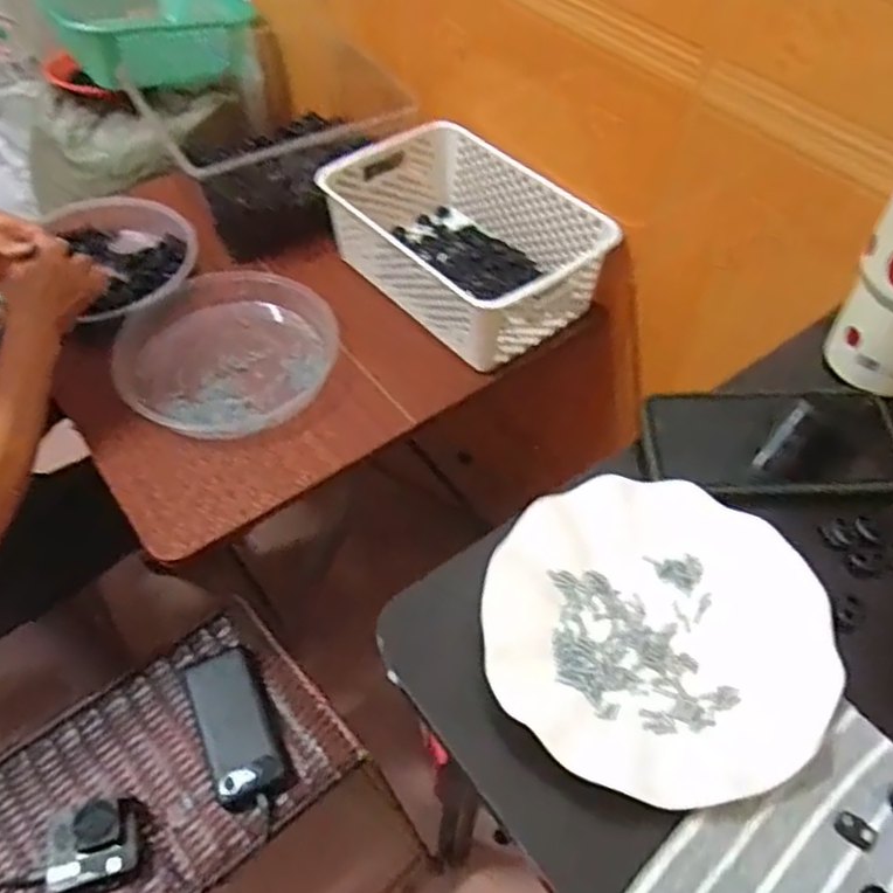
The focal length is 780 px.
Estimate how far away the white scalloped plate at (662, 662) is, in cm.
42.5
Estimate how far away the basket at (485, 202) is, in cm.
90.2
